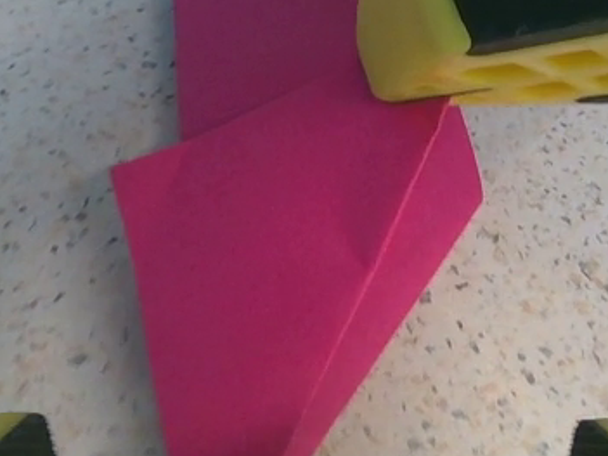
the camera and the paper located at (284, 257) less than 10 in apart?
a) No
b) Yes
b) Yes
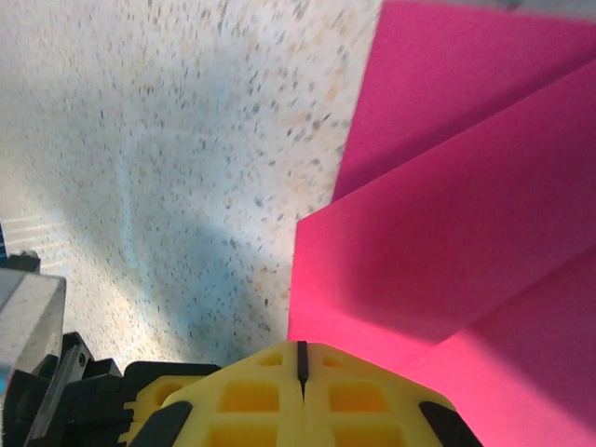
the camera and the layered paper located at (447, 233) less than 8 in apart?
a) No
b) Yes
b) Yes
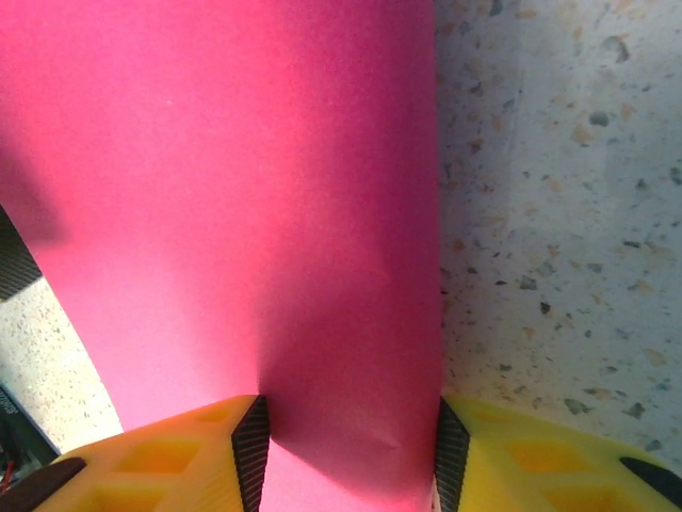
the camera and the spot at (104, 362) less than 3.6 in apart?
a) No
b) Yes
a) No
